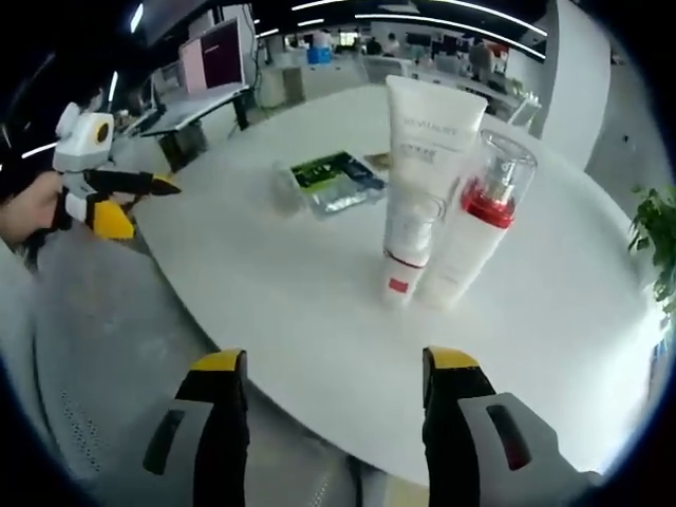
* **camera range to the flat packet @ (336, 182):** 13.4 inches
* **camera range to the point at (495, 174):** 4.0 inches
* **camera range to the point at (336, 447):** 5.4 inches
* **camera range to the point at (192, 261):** 10.5 inches
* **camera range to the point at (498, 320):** 7.4 inches
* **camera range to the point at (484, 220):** 4.6 inches
